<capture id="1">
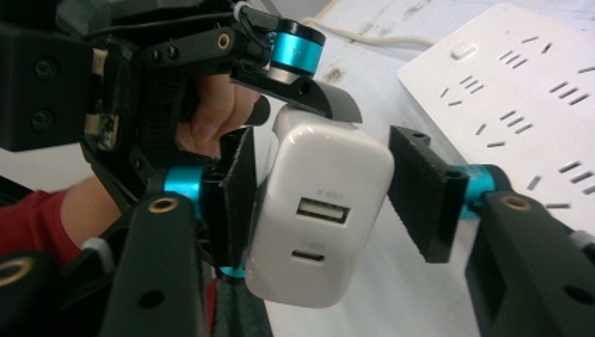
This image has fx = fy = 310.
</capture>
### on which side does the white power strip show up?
right

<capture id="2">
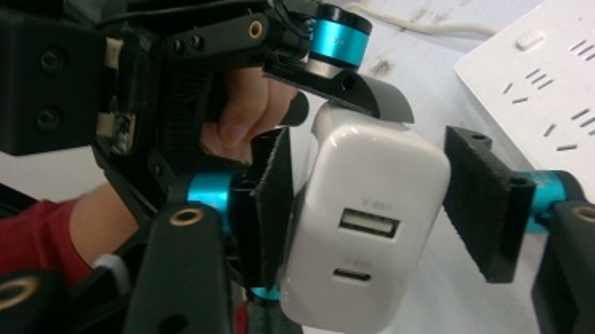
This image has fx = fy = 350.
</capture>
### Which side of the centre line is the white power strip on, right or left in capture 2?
right

